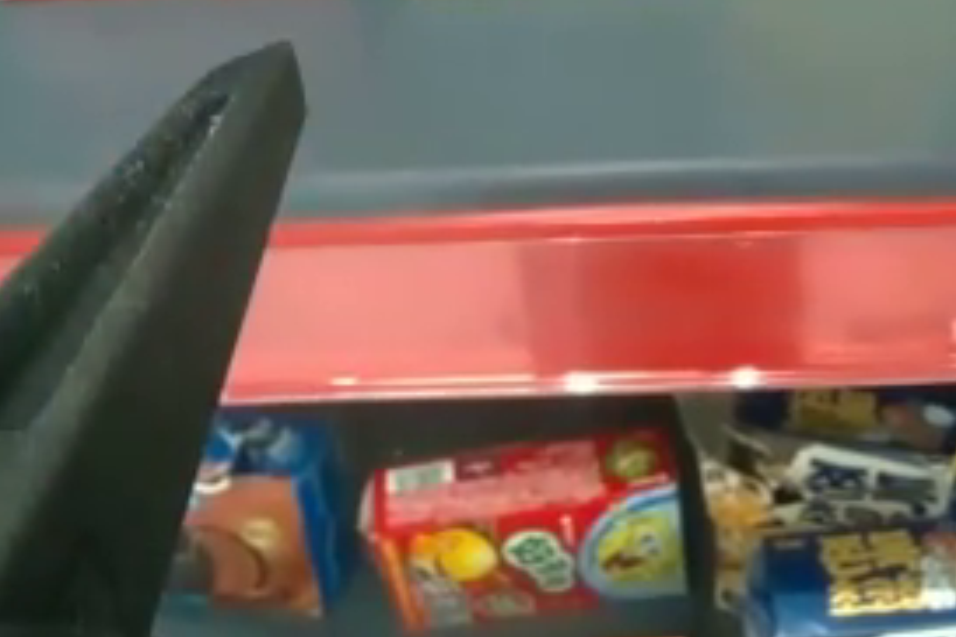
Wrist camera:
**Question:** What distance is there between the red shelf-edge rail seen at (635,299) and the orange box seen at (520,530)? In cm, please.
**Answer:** 32.8

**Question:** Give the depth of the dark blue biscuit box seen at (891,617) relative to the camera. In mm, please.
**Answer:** 399

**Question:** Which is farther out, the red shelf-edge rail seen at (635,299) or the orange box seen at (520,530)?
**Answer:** orange box

